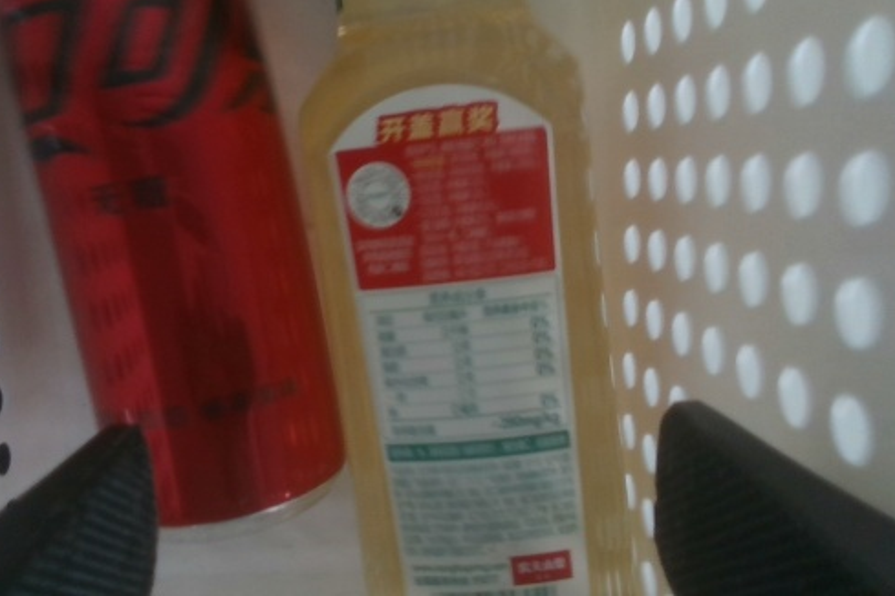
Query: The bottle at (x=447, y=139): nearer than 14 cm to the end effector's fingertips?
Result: Yes.
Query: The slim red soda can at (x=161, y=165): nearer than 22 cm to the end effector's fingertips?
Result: Yes.
